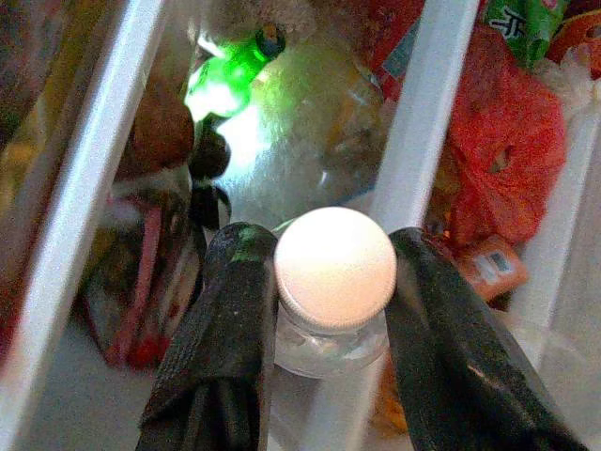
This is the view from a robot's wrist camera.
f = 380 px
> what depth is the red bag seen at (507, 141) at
0.320 m
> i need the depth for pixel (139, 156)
0.407 m
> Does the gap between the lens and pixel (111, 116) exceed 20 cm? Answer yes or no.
no
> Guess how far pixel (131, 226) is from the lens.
0.433 m
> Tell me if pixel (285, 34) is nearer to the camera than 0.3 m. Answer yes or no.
no
